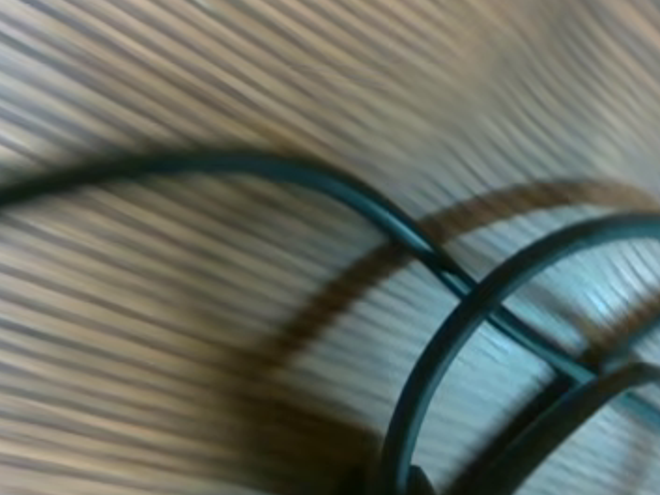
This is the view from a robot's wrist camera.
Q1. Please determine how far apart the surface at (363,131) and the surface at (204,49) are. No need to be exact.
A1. 2 cm

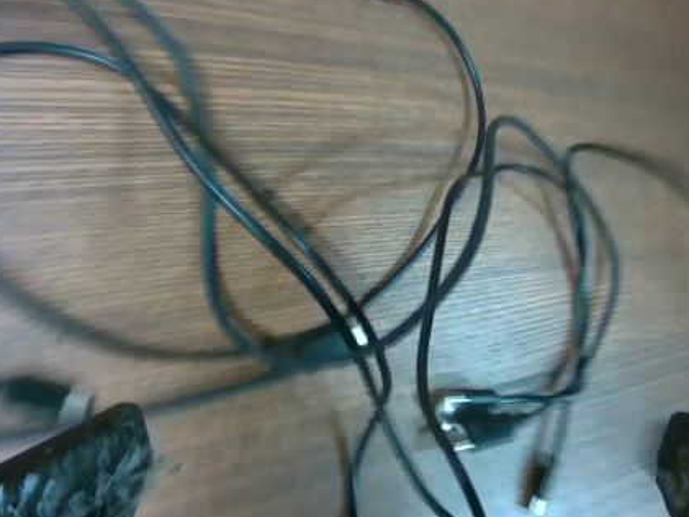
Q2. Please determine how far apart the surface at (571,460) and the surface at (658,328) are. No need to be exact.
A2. 10 cm

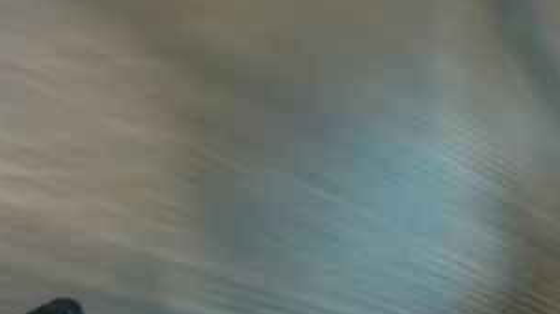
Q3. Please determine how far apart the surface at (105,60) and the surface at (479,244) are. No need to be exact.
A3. 12 cm

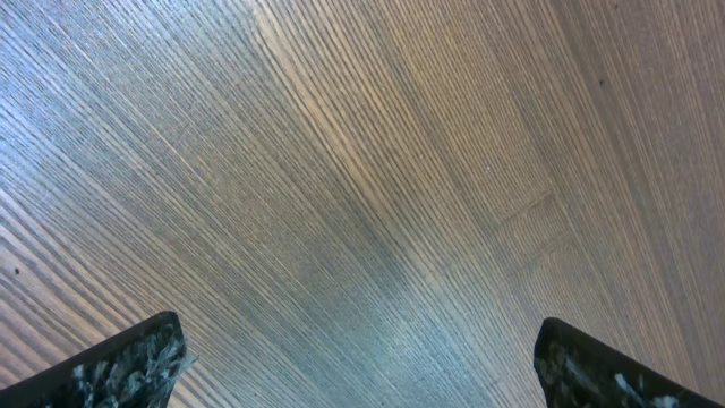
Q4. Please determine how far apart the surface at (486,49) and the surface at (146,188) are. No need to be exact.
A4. 18 cm

